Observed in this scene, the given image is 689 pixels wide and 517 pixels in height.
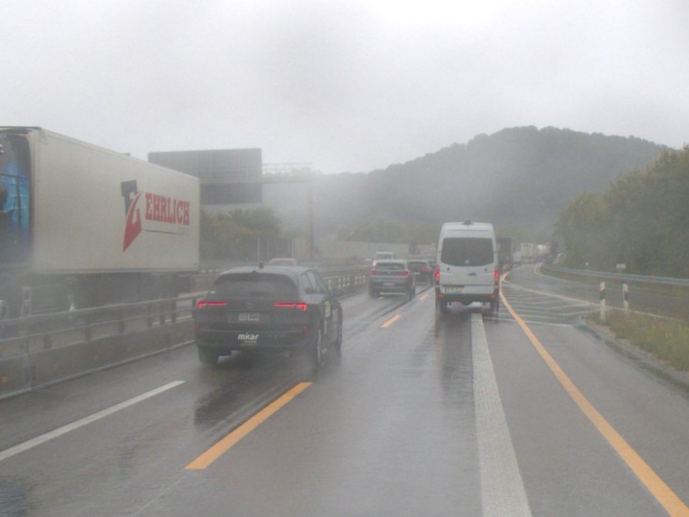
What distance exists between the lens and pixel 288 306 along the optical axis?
15.6 metres

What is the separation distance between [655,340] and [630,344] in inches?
37.1

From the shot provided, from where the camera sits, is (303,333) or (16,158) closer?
(303,333)

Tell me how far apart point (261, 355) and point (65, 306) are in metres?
2.73

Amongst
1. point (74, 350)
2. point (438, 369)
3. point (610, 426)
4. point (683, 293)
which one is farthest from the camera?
point (683, 293)

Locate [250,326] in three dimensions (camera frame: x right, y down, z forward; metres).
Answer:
(-1.28, 0.89, 15.57)

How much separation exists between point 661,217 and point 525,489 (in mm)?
63118

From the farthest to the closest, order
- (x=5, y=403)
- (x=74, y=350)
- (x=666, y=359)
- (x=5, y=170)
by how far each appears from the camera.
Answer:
(x=5, y=170)
(x=666, y=359)
(x=74, y=350)
(x=5, y=403)

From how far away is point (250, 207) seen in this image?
1559cm

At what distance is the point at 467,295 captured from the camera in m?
33.1

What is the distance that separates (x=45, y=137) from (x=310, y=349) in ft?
37.0

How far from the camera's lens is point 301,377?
15.5m

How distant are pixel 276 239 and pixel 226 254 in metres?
0.71

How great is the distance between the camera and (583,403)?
1212 centimetres

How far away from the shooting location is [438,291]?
33.1 m

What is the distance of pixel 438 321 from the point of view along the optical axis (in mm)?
33130

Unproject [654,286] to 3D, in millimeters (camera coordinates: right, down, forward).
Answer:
(16081, 1390, 56490)

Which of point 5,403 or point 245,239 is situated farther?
point 245,239

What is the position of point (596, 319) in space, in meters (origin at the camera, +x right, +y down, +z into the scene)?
(6.82, 1.58, 29.63)

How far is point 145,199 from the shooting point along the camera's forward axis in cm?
3077

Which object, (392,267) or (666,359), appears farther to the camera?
(392,267)

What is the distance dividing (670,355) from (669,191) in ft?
167

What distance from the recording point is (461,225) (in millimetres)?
33139
